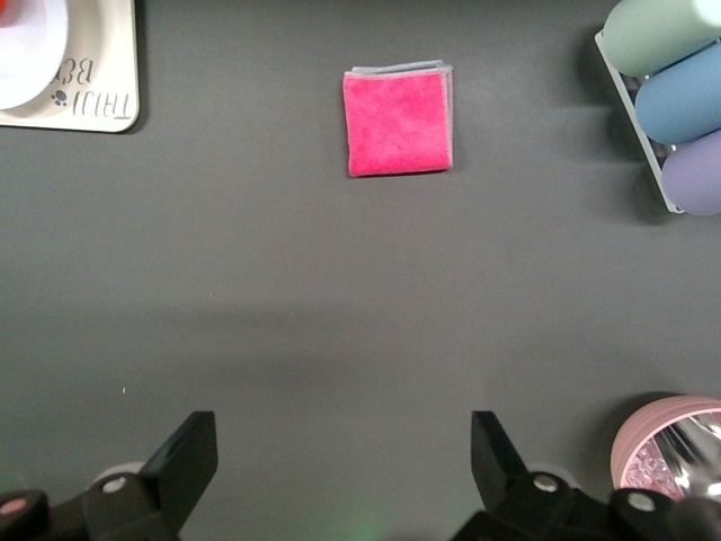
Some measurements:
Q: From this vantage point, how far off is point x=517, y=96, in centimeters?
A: 49.9 cm
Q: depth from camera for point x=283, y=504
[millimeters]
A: 636 mm
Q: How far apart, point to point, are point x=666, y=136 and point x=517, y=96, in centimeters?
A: 15.7 cm
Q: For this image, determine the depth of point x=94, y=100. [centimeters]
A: 54.1 cm
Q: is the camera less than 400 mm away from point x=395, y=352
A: no
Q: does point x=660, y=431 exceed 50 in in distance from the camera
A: no
